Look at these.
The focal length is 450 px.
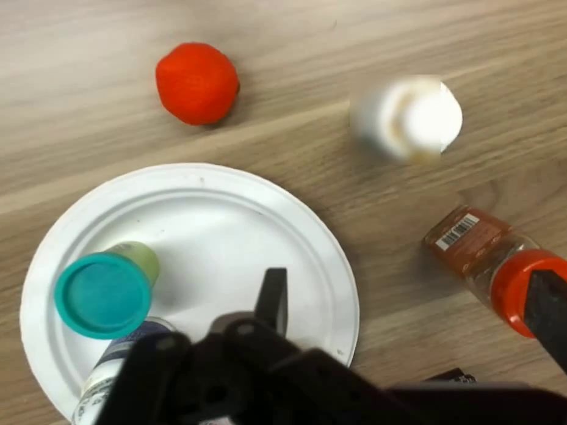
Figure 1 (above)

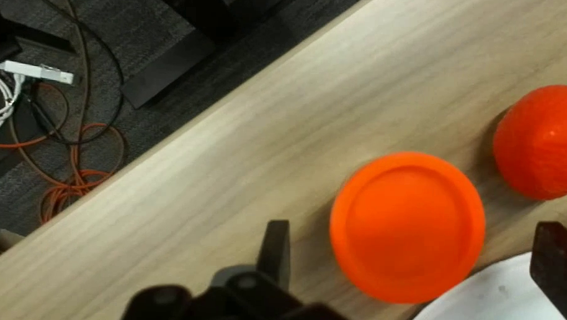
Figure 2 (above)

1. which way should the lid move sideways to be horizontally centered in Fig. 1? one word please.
Right.
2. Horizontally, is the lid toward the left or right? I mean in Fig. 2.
Right.
